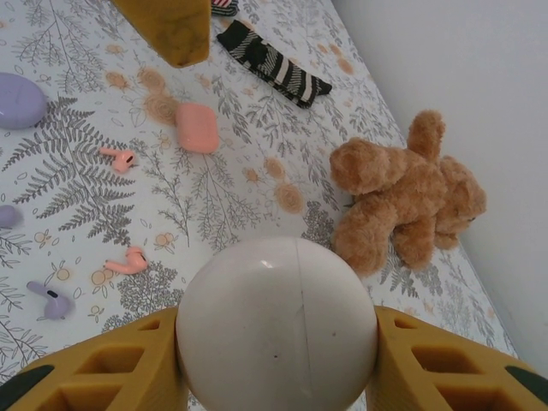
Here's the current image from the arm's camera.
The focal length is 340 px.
A point one quarter of the way from the teddy bear toward the lilac earbud at column 57, row 306 lies on which side of the teddy bear, right or left?
=> left
Would a gripper entering from the left border of the photo reach the lilac case at column 21, row 98 sooner than one entering from the right border?
=> yes
If the salmon-pink earbud at column 135, row 260 were moved halfway toward the teddy bear, would it then be left of the teddy bear in the camera's view?
=> yes
Which of the salmon-pink earbud at column 135, row 260 or the teddy bear would a ball rolled straight from the camera at constant speed take longer to hit, if aimed at each in turn?
=> the teddy bear
